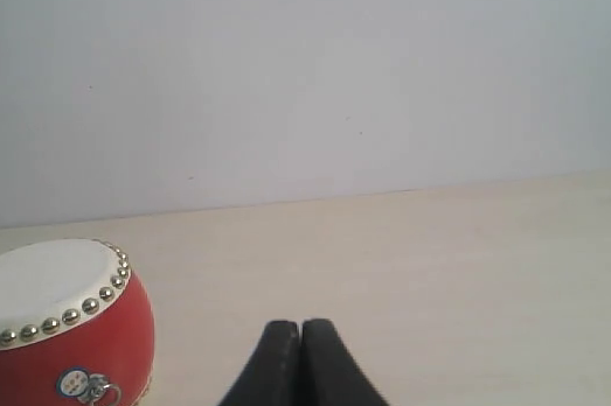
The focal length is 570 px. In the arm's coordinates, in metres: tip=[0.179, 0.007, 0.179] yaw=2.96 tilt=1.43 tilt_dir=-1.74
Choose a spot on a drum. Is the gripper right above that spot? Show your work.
Drum: at (41, 348)
Spot straight below the gripper: below the image
Offset right in the image: about -0.160 m
Offset up in the image: about 0.167 m
Image right, in the arm's axes = (cos(yaw), sin(yaw)) = (cos(2.96), sin(2.96)) = (-0.984, 0.181)
Image up, in the arm's axes = (-sin(yaw), cos(yaw)) = (-0.181, -0.984)
Move = offset right * image right + offset up * image up = -0.160 * (-0.984, 0.181) + 0.167 * (-0.181, -0.984) = (0.127, -0.193) m
Target = tip + move = (0.179, 0.007) + (0.127, -0.193) = (0.306, -0.186) m
Length of the move = sqrt(0.127^2 + (-0.193)^2) = 0.231 m
Lined up (within 0.02 m)? 0.231 >= 0.02, so no
